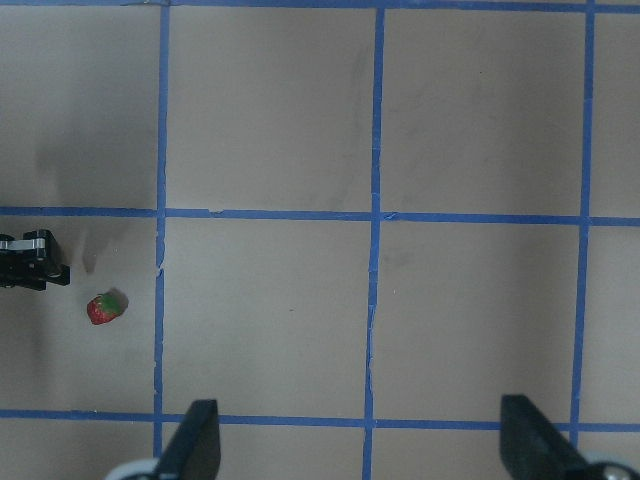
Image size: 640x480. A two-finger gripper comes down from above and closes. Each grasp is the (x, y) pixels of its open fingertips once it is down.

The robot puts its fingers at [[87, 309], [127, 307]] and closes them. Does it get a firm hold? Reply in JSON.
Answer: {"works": true}

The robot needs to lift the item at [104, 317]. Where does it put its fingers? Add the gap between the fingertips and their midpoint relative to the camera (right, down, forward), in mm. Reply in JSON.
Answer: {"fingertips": [[99, 286], [114, 328]], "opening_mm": 51, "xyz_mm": [-244, 75, 527]}

